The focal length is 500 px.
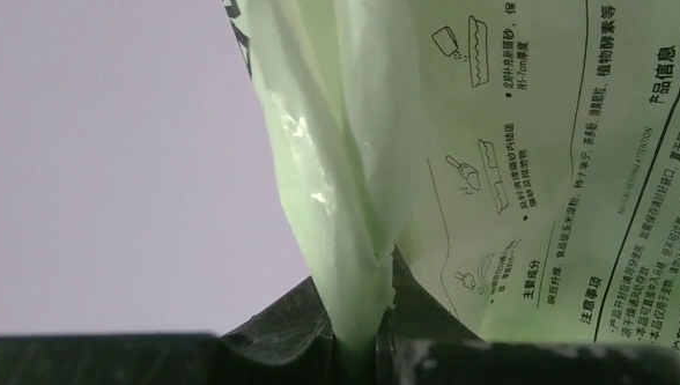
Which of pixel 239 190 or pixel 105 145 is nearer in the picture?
pixel 105 145

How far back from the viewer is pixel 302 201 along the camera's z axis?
88mm

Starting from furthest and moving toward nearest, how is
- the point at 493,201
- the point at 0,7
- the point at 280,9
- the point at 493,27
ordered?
1. the point at 0,7
2. the point at 493,201
3. the point at 493,27
4. the point at 280,9

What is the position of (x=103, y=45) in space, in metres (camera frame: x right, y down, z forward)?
(-0.258, -0.162, 0.575)

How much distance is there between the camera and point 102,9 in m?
0.570

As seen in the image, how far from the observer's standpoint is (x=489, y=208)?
16.7 centimetres

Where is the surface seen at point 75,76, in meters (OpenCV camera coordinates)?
(-0.285, -0.126, 0.571)

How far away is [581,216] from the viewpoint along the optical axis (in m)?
0.175

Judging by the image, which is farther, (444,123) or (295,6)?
(444,123)

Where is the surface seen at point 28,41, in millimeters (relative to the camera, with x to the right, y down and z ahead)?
(-321, -157, 549)

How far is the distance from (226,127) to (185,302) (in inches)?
8.87

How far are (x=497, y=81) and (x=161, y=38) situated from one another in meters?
0.536

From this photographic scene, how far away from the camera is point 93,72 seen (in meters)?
0.575

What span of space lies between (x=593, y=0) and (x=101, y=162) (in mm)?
568

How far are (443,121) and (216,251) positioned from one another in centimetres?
55.2

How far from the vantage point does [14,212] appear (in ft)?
1.868

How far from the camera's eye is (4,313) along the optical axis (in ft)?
1.903

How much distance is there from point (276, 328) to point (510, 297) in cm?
13.7

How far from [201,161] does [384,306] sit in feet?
1.886

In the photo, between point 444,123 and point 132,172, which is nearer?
point 444,123

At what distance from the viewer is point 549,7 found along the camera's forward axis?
0.455 ft

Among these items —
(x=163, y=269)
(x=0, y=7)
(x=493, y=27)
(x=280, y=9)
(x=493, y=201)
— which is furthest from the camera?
(x=163, y=269)

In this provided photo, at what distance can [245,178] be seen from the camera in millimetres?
656
